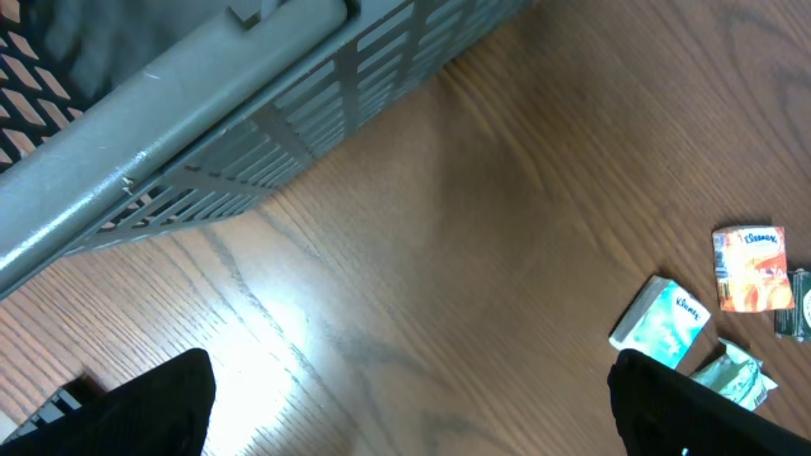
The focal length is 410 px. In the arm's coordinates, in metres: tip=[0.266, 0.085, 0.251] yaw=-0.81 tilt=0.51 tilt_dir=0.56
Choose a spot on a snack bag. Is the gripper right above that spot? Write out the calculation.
Snack bag: at (750, 246)
Spot straight below the gripper: (373, 281)
Gap right in the image ≈ 0.326 m
Gap up in the image ≈ 0.033 m
Image right, in the arm's axes = (cos(yaw), sin(yaw)) = (cos(-0.81), sin(-0.81)) = (0.689, -0.724)
Image up, in the arm's axes = (-sin(yaw), cos(yaw)) = (0.724, 0.689)
Move = gap right × image right + gap up × image up = 0.326 × (0.689, -0.724) + 0.033 × (0.724, 0.689) = (0.249, -0.213) m
Goal = tip + move = (0.266, 0.085) + (0.249, -0.213) = (0.515, -0.128) m
Length of the move = √(0.249² + (-0.213)²) = 0.328 m
Lined up (within 0.02 m)? 0.328 ≥ 0.02, so no
